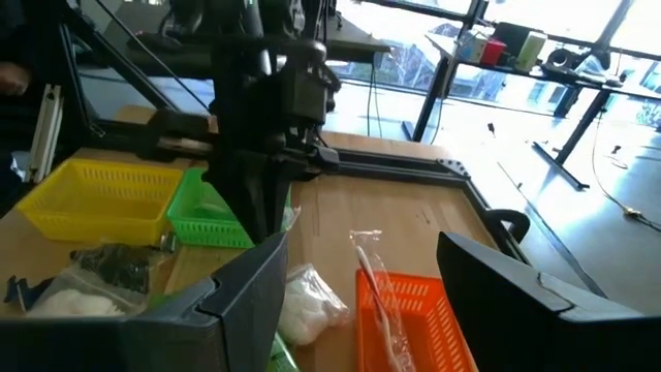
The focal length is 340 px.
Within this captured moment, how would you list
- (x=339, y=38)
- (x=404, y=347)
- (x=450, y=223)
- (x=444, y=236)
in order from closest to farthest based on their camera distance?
1. (x=444, y=236)
2. (x=404, y=347)
3. (x=450, y=223)
4. (x=339, y=38)

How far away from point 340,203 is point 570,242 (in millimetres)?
2102

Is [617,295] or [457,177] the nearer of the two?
[457,177]

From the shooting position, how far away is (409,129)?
115.04 inches

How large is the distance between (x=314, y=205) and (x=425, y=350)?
277mm

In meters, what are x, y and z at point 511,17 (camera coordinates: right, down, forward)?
(1.705, -1.642, 3.223)

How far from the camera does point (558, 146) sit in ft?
10.78

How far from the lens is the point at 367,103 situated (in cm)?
326.0

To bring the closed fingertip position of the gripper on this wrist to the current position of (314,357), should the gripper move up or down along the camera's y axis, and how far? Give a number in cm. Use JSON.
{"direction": "down", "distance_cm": 16.4}

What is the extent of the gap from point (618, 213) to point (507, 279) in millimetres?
3181

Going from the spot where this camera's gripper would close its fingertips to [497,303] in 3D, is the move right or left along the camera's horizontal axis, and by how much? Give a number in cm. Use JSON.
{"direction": "right", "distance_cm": 2.5}

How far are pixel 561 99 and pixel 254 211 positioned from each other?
4237 millimetres

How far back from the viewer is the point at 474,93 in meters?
3.52

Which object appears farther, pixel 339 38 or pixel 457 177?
pixel 339 38

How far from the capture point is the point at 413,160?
71.2 cm

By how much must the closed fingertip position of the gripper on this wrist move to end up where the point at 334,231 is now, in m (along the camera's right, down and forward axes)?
(-0.015, 0.053, 0.407)

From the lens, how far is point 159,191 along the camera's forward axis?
48.1 centimetres

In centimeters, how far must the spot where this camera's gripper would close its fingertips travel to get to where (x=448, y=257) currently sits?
2.5

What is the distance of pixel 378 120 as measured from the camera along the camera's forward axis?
9.805 feet

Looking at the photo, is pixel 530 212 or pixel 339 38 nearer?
pixel 339 38

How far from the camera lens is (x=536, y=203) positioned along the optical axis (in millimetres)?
2394

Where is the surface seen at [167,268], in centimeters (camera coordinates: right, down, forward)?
(-20.7, 10.1, 40.5)

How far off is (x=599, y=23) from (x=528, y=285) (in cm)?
450.2

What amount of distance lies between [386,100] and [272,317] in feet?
11.51

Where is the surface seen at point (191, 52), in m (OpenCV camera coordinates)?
(-0.373, -0.342, 0.850)

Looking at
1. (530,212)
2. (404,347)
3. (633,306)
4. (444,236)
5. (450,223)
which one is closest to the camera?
(444,236)

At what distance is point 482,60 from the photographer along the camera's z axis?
2086mm
